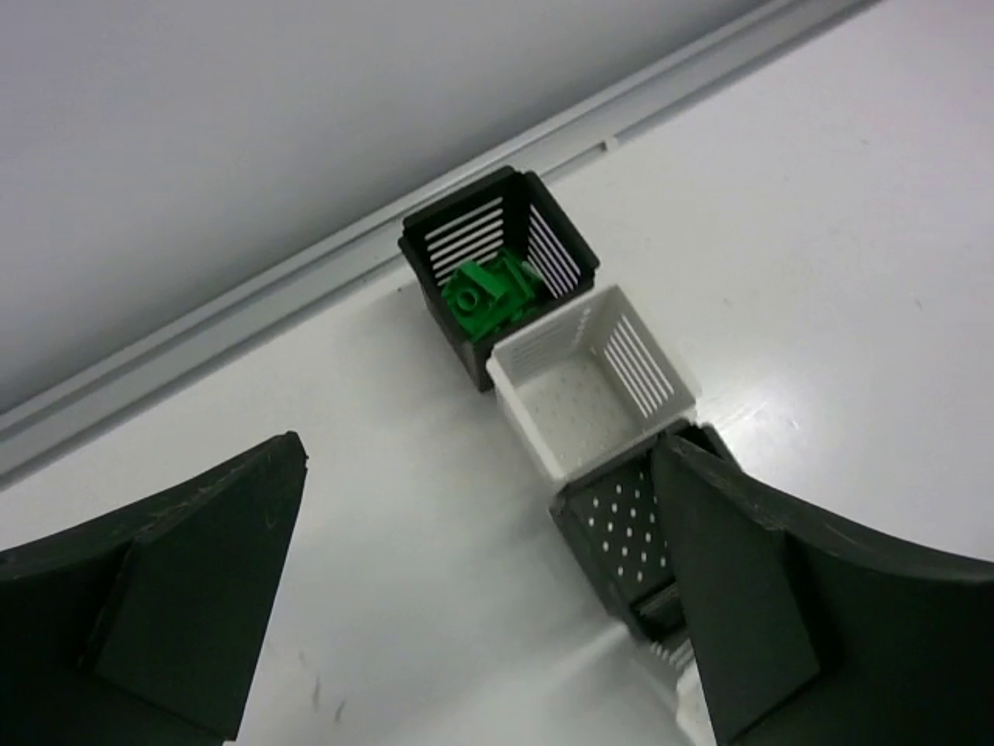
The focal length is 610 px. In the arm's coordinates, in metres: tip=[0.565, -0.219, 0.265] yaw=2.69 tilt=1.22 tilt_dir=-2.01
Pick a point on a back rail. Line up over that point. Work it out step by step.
Back rail: pixel (311, 296)
Going straight down, the gripper lands at: (502, 536)
Offset right in the image ~ -0.134 m
Offset up in the image ~ 0.167 m
Image right, in the arm's axes = (cos(yaw), sin(yaw)) = (cos(2.69), sin(2.69)) = (-0.900, 0.436)
Image up, in the arm's axes = (-sin(yaw), cos(yaw)) = (-0.436, -0.900)
Move = offset right * image right + offset up * image up = -0.134 * (-0.900, 0.436) + 0.167 * (-0.436, -0.900) = (0.048, -0.209) m
Goal = tip + move = (0.565, -0.219) + (0.048, -0.209) = (0.613, -0.428) m
Distance to move = sqrt(0.048**2 + (-0.209)**2) = 0.214 m
Lined up to begin with (within 0.02 m)? 0.214 >= 0.02, so no
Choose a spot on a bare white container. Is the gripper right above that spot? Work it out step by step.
Bare white container: pixel (594, 381)
Going straight down, the gripper lands at: (502, 536)
Offset right in the image ~ 0.062 m
Offset up in the image ~ 0.098 m
Image right, in the arm's axes = (cos(yaw), sin(yaw)) = (cos(2.69), sin(2.69)) = (-0.900, 0.436)
Image up, in the arm's axes = (-sin(yaw), cos(yaw)) = (-0.436, -0.900)
Move = offset right * image right + offset up * image up = 0.062 * (-0.900, 0.436) + 0.098 * (-0.436, -0.900) = (-0.099, -0.061) m
Goal = tip + move = (0.565, -0.219) + (-0.099, -0.061) = (0.466, -0.280) m
Distance to move = sqrt((-0.099)**2 + (-0.061)**2) = 0.116 m
Lined up (within 0.02 m)? 0.116 >= 0.02, so no
